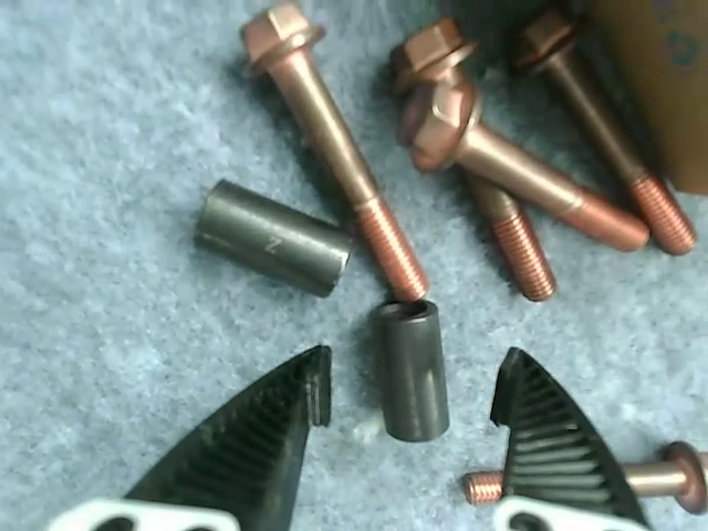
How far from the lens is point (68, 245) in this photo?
0.123 m

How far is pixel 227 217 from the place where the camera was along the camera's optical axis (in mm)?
110

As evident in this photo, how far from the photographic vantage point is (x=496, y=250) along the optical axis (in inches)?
5.29

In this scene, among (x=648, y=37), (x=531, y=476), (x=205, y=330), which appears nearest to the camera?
(x=531, y=476)

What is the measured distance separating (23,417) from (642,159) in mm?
172

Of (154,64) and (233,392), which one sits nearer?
(154,64)

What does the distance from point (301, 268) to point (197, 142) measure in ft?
0.132

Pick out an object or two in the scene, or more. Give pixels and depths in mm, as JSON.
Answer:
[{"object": "copper bolts", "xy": [333, 145], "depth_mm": 114}, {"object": "dark sleeve", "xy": [412, 354], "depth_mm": 122}]

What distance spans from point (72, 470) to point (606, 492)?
13.3 cm

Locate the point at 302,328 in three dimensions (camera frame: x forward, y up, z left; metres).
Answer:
(0.134, -0.017, 0.017)

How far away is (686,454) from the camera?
0.147 m

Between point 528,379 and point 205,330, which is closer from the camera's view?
point 528,379

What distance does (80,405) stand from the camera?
13.2cm

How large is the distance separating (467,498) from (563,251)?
7.8 centimetres

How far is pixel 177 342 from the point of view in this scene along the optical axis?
13.1 cm

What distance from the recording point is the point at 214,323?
0.131 meters

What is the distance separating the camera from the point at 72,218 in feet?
0.398

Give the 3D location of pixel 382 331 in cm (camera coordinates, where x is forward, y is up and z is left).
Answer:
(12.3, -1.6, -0.4)
